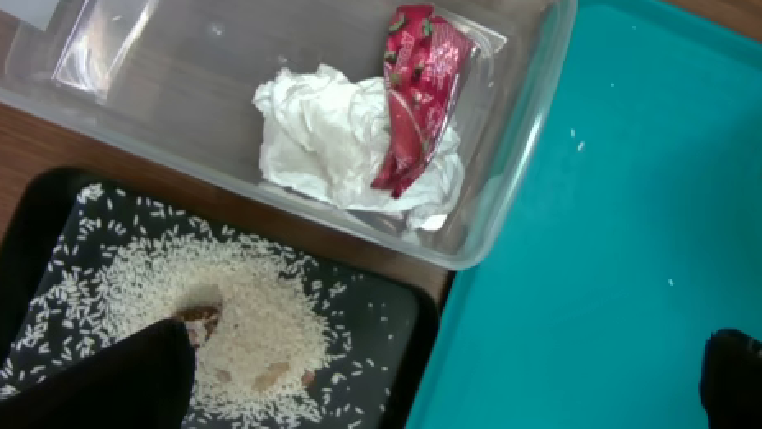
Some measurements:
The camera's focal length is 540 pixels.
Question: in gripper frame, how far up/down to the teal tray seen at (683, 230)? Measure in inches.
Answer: The gripper's vertical error to the teal tray seen at (683, 230), expressed in its own frame, is 6.4 in down.

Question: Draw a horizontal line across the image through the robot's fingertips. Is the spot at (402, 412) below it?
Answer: Yes.

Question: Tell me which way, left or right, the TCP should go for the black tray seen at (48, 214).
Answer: Left, as far as I can tell.

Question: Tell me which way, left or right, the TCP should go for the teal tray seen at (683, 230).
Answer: Right, as far as I can tell.

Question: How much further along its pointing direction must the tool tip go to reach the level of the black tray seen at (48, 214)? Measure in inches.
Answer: It's 9.0 in.

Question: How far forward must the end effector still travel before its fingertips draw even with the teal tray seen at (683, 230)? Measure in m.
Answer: The teal tray seen at (683, 230) is 0.282 m ahead.

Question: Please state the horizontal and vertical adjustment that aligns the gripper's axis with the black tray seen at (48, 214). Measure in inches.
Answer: The alignment correction needed for the black tray seen at (48, 214) in the gripper's own frame is 10.5 in left and 4.5 in down.

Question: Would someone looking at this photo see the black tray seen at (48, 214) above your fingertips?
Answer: Yes.

